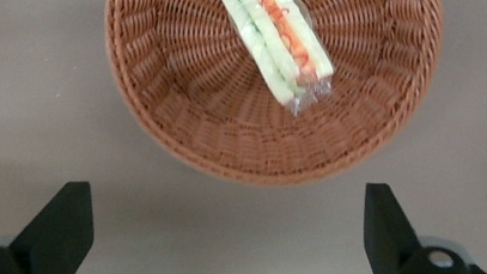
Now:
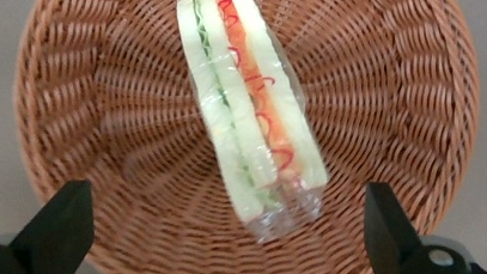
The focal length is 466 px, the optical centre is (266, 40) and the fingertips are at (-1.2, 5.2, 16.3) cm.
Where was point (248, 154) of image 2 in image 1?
[278, 61]
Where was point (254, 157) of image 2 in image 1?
[282, 62]
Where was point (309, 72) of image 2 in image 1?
[314, 1]
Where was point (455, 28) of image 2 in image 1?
out of view
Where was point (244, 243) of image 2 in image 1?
[285, 134]
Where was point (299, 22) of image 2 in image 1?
out of view
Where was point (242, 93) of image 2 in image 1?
[268, 22]
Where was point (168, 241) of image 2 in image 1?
[229, 139]
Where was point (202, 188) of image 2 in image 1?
[248, 99]
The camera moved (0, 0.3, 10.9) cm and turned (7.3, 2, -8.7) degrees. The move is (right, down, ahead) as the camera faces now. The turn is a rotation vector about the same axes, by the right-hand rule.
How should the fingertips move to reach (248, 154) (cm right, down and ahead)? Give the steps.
In image 1: (278, 61)
Lens distortion: small
With the camera's turn undone = (278, 61) rotated by (-7.3, -2, 8.7) degrees = (254, 121)
Shift in y = 121 - 154 = -33 px
Pixels from centre = 121 - 40 = 81 px
Depth = (focal length × move down - pixels from centre × move ahead) / shift = (466 × 0.3 - 81 × 10.9) / (-33) = (139.8 - 882.9) / (-33) = -743.1 / (-33) = 22.5 cm
Right of the camera = (x - centre x) × depth / focal length = (248 - 266) × 22.5 / 466 = -0.9 cm
Down from the camera = (y - centre y) × depth / focal length = (154 - 40) × 22.5 / 466 = 5.5 cm
From the fingertips = (right, down, depth) - fingertips = (-0.9, 5.5, 22.5) - (-1.2, 5.2, 16.3) = (0.3, 0.3, 6.2) cm
Would closing now pinch that exact spot? no
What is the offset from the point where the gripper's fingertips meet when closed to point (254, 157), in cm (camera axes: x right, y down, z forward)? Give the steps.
In image 1: (282, 62)
Lens distortion: small
With the camera's turn undone = (282, 62) rotated by (-7.3, -2, 8.7) degrees = (258, 123)
Shift in y = 123 - 157 = -34 px
Pixels from centre = 123 - 40 = 83 px
Depth = (focal length × move down - pixels from centre × move ahead) / shift = (466 × 0.3 - 83 × 10.9) / (-34) = (139.8 - 904.7) / (-34) = -764.9 / (-34) = 22.5 cm
Right of the camera = (x - centre x) × depth / focal length = (254 - 266) × 22.5 / 466 = -0.6 cm
Down from the camera = (y - centre y) × depth / focal length = (157 - 40) × 22.5 / 466 = 5.6 cm
From the fingertips = (right, down, depth) - fingertips = (-0.6, 5.6, 22.5) - (-1.2, 5.2, 16.3) = (0.6, 0.4, 6.2) cm
Would closing now pinch that exact spot? no
